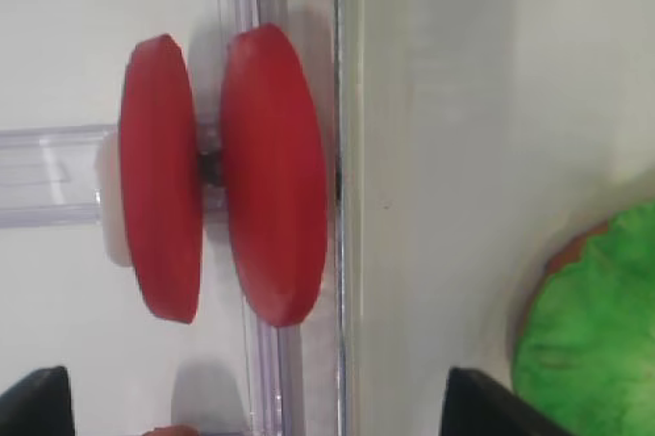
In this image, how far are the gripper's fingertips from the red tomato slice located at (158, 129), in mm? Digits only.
68
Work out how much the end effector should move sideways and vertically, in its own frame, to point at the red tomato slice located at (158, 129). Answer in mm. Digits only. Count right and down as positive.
-23, -40
